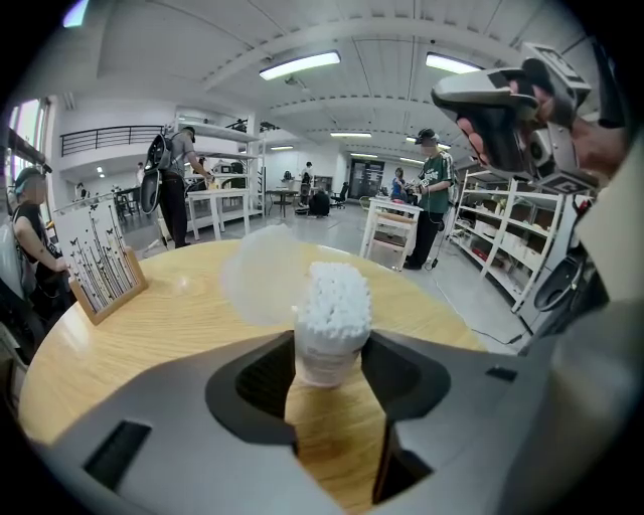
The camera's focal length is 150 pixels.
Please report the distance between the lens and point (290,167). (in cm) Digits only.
506.5
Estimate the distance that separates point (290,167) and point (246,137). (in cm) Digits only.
276.7
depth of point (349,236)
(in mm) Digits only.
2824
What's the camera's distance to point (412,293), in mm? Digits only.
219
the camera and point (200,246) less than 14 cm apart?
No.
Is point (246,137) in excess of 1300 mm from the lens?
Yes.
